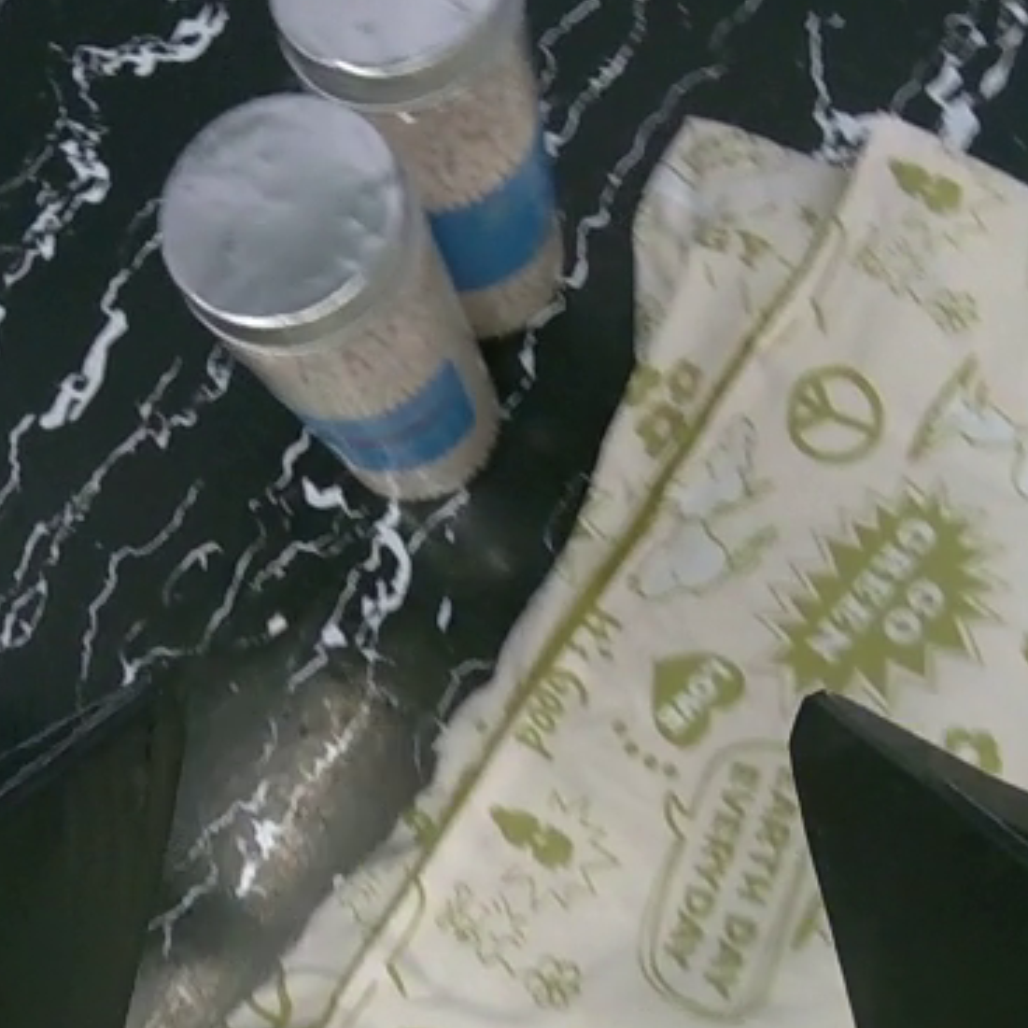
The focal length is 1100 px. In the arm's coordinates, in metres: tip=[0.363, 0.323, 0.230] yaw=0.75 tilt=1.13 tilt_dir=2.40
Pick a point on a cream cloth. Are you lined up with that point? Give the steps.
Cream cloth: pixel (964, 460)
Spot straight below the gripper: (587, 784)
Error right in the picture: about 0.117 m
Error up in the picture: about 0.095 m
Picture right, in the arm's axes = (cos(yaw), sin(yaw)) = (cos(0.75), sin(0.75)) = (0.732, 0.682)
Picture up, in the arm's axes = (-sin(yaw), cos(yaw)) = (-0.682, 0.732)
Move = error right * picture right + error up * picture up = 0.117 * (0.732, 0.682) + 0.095 * (-0.682, 0.732) = (0.021, 0.149) m
Goal = tip + move = (0.363, 0.323) + (0.021, 0.149) = (0.384, 0.472) m
Distance to move = sqrt(0.021^2 + 0.149^2) = 0.150 m
Lined up (within 0.02 m)? 0.150 >= 0.02, so no
